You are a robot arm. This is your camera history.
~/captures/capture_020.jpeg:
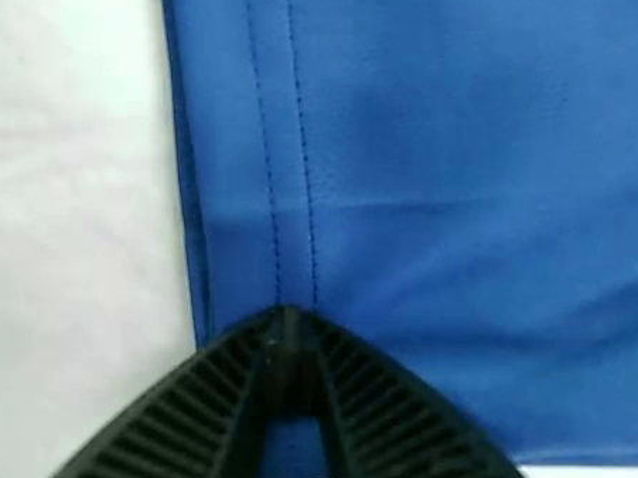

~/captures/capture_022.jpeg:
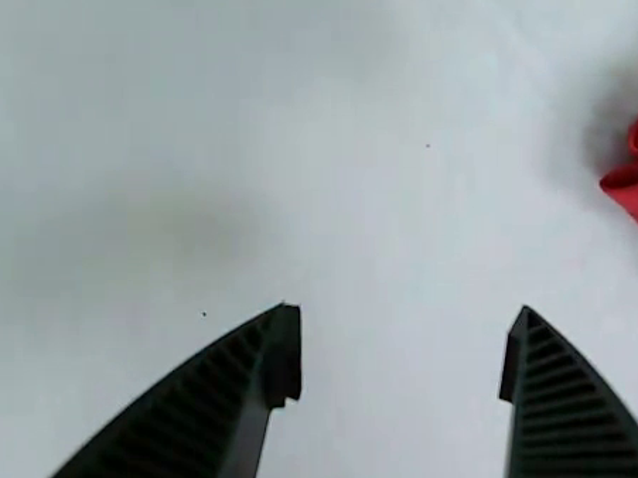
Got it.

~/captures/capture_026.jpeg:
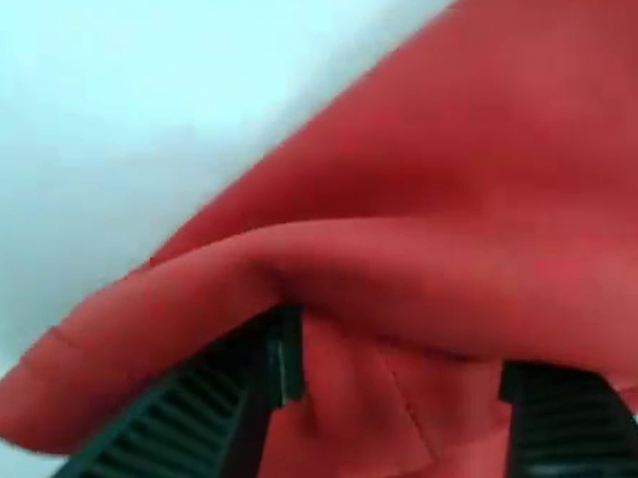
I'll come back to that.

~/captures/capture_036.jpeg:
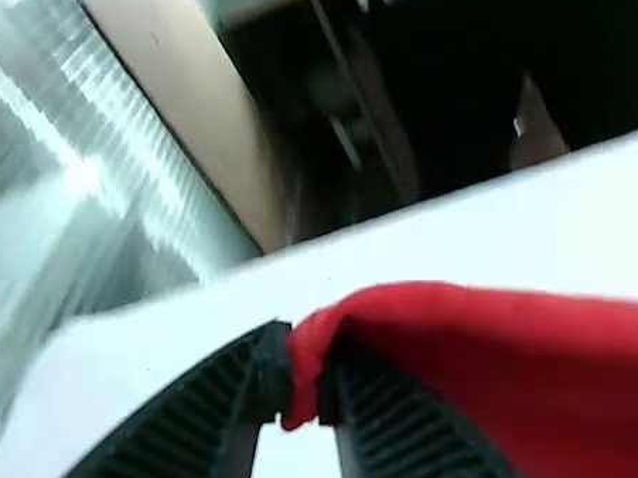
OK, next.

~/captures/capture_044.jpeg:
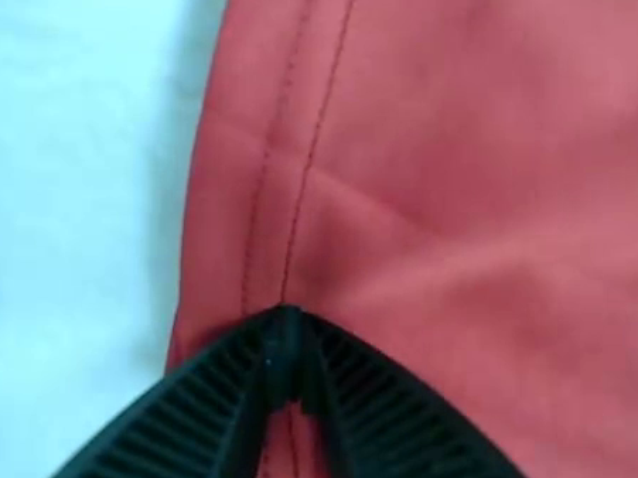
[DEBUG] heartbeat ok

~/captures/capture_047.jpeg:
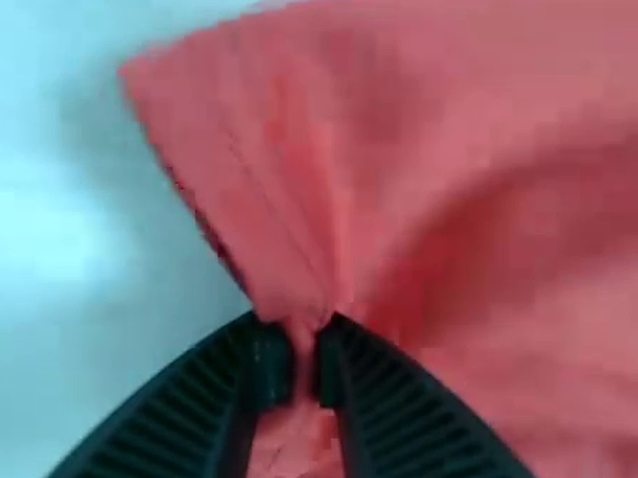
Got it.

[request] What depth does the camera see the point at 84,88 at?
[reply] 4.7 in
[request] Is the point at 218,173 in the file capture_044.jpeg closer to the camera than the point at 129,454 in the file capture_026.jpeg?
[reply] nope
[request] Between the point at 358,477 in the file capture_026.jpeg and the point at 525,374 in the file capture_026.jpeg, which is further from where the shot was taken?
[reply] the point at 358,477 in the file capture_026.jpeg
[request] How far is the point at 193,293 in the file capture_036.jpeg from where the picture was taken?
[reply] 27.2 in
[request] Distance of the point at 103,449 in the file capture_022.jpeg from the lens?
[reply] 3.6 in
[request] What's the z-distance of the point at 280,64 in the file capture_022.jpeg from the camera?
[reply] 7.2 in
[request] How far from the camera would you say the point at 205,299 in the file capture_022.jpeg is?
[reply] 7.6 in
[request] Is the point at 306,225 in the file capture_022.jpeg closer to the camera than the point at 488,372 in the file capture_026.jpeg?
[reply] nope
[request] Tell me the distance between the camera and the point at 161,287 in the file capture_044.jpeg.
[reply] 4.9 in
